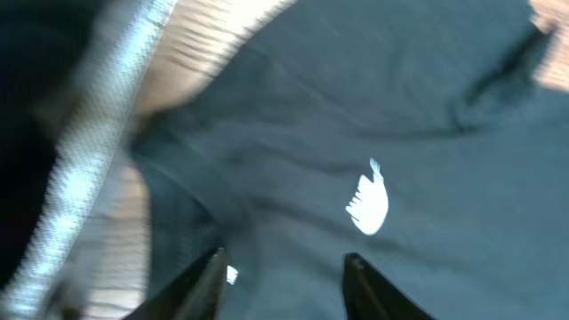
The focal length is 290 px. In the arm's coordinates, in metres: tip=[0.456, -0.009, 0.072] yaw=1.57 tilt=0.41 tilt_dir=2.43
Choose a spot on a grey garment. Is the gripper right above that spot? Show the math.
Grey garment: at (388, 81)
Going straight down, the gripper lands at: (247, 198)
Error right in the image ≈ 0.090 m
Error up in the image ≈ 0.071 m
Image right, in the arm's axes = (cos(yaw), sin(yaw)) = (cos(1.57), sin(1.57)) = (0.001, 1.000)
Image up, in the arm's axes = (-sin(yaw), cos(yaw)) = (-1.000, 0.001)
Move = error right × image right + error up × image up = 0.090 × (0.001, 1.000) + 0.071 × (-1.000, 0.001) = (-0.071, 0.090) m
Target = tip + move = (0.456, -0.009) + (-0.071, 0.090) = (0.385, 0.081) m
Distance to move = √((-0.071)² + 0.090²) = 0.115 m
Lined up (within 0.02 m)? 0.115 ≥ 0.02, so no
